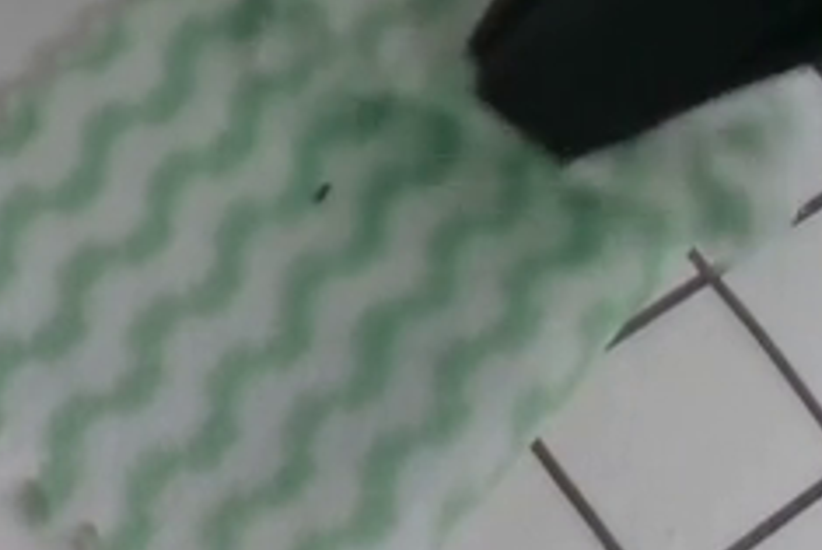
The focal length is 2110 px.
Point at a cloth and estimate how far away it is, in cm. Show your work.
Position in the image: (246, 296)
Edge pixels: (105, 14), (533, 432)
Span in the image = √((533 - 105)² + (432 - 14)²) = 598 px
Real span ≈ 10.2 cm
Depth = focal length × real span / span in the image = 2110 × 10.2 / 598 = 36.0 cm
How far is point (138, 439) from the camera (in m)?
0.33
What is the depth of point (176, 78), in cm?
36.3
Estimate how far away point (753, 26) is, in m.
0.29
